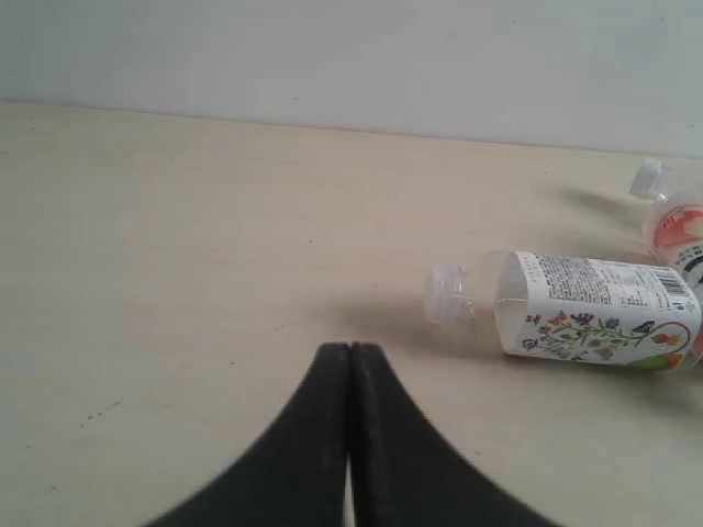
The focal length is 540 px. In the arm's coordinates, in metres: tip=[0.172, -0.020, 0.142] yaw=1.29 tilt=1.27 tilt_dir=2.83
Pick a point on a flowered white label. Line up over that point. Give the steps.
Flowered white label: at (593, 311)
Spot straight below the gripper: below the picture
Offset right in the picture ~ 0.162 m
Offset up in the picture ~ 0.166 m
Picture right, in the arm's axes = (cos(yaw), sin(yaw)) = (cos(1.29), sin(1.29)) = (0.277, 0.961)
Picture up, in the arm's axes = (-sin(yaw), cos(yaw)) = (-0.961, 0.277)
Move = offset right * picture right + offset up * picture up = 0.162 * (0.277, 0.961) + 0.166 * (-0.961, 0.277) = (-0.115, 0.202) m
New position = tip + move = (0.172, -0.020) + (-0.115, 0.202) = (0.057, 0.182) m
Length of the move = sqrt((-0.115)**2 + 0.202**2) = 0.232 m
Lined up already (within 0.02 m)? 0.232 >= 0.02, so no
